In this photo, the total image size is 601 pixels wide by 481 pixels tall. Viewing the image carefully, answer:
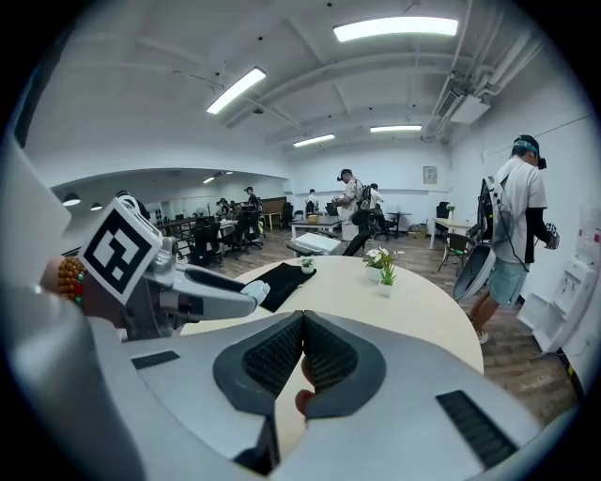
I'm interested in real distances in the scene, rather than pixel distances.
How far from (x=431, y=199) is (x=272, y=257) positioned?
5076 millimetres

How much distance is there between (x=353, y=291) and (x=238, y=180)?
249.30 inches

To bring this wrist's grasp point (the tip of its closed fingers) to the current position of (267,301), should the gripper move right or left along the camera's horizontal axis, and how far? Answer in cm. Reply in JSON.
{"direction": "left", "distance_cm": 12.8}

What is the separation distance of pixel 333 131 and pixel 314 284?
4612 millimetres

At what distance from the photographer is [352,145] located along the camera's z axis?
4132 millimetres

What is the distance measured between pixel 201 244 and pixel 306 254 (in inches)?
84.42

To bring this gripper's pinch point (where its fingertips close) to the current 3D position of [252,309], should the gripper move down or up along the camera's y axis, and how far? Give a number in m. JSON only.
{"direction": "down", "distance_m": 0.028}

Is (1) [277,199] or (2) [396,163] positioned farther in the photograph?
(1) [277,199]

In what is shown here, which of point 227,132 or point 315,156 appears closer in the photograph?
point 227,132

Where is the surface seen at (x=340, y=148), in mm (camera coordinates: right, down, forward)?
(1274, -3265, 4352)

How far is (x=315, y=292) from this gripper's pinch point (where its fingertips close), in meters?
0.475

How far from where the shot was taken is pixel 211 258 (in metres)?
2.767

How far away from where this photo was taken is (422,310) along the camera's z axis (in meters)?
0.367

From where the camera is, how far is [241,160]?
3.543 meters

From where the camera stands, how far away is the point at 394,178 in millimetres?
3877

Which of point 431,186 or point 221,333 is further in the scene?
point 431,186

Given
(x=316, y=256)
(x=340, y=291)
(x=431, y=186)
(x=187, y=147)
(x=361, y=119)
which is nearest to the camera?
(x=340, y=291)

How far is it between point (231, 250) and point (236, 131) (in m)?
3.300

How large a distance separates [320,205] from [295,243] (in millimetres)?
4297

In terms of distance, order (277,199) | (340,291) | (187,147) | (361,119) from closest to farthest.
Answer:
(340,291) < (187,147) < (361,119) < (277,199)

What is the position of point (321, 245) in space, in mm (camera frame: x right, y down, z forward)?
(173, 33, 1368)

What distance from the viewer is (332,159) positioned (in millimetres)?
4596

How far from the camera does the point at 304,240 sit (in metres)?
1.461

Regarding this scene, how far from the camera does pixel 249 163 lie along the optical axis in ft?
12.416

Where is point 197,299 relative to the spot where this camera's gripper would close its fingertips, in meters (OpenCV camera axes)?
(-0.094, 0.001, 0.005)

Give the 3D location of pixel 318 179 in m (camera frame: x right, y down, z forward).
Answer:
(0.562, -2.354, 5.070)

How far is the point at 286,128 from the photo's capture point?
11.789 ft
